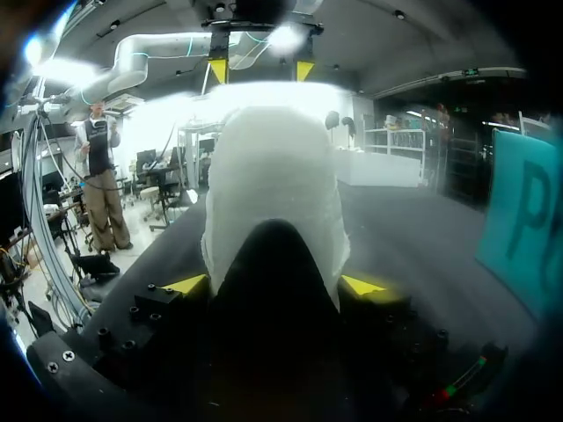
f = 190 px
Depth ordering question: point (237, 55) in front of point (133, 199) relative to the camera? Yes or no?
Yes.
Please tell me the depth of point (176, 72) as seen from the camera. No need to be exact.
Approx. 3.1 m.
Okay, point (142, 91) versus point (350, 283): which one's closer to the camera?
Point (350, 283).
